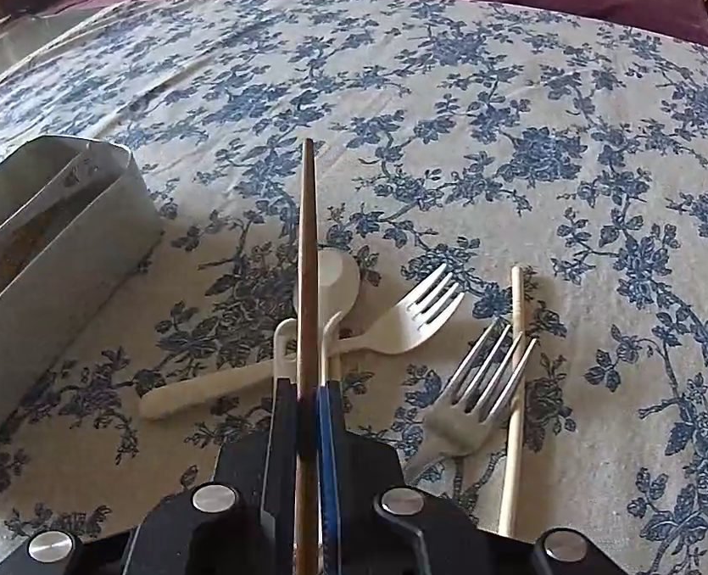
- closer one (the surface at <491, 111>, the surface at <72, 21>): The surface at <491, 111>.
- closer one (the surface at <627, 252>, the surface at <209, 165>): The surface at <627, 252>.
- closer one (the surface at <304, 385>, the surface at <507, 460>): The surface at <304, 385>.
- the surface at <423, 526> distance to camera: 75 millimetres.
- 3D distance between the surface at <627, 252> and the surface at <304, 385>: 208 millimetres.
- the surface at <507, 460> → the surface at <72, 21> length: 909 millimetres.
